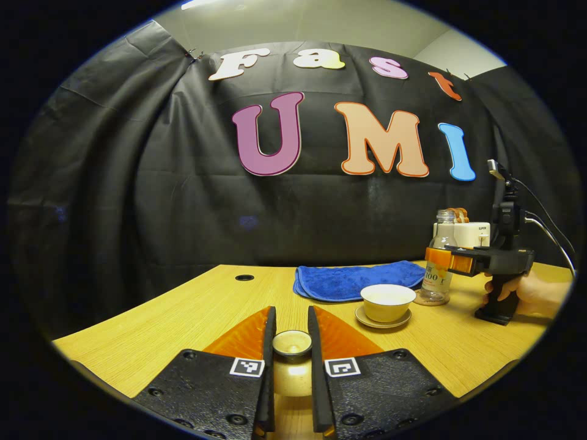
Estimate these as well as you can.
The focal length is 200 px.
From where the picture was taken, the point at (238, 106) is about 610 mm away.
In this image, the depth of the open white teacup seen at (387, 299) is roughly 241 mm.
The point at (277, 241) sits 630 mm from the camera.
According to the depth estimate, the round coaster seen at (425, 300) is 283 mm from the camera.
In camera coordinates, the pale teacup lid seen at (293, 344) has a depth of 98 mm.
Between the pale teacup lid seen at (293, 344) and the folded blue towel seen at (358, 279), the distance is 334 mm.
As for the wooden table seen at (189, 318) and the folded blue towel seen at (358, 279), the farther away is the folded blue towel.
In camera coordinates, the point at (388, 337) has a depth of 201 mm.
